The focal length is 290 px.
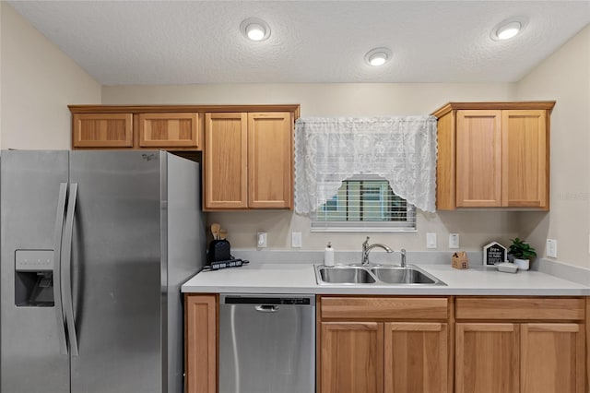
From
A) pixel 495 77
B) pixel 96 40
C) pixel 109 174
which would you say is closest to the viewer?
pixel 109 174

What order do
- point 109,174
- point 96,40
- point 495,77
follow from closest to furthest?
point 109,174 < point 96,40 < point 495,77

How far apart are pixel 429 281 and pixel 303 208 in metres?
1.09

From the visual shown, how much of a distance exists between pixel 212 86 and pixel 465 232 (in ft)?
8.23

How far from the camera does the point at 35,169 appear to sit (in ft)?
5.22

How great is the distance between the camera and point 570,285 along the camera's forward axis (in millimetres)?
1828

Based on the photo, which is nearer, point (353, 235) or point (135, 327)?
point (135, 327)

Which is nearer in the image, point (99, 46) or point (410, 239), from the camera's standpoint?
point (99, 46)

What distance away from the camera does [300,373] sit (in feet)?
5.88

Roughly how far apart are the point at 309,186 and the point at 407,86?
3.97ft

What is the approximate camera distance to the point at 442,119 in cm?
231

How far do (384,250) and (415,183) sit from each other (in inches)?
24.4

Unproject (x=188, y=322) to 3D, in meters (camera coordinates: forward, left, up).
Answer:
(1.83, 0.66, -0.78)

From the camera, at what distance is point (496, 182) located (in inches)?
83.7

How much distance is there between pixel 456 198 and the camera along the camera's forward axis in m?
2.16

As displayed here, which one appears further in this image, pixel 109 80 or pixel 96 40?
pixel 109 80

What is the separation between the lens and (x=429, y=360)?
1790mm

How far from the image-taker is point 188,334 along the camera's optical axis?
1.82 meters

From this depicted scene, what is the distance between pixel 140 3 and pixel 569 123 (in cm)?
284

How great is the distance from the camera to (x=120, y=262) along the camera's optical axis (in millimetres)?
1604

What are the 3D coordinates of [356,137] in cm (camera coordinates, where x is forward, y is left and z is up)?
(246, -51, 49)

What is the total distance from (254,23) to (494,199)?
2.05 m

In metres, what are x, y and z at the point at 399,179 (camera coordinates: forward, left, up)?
(2.45, -0.87, 0.14)
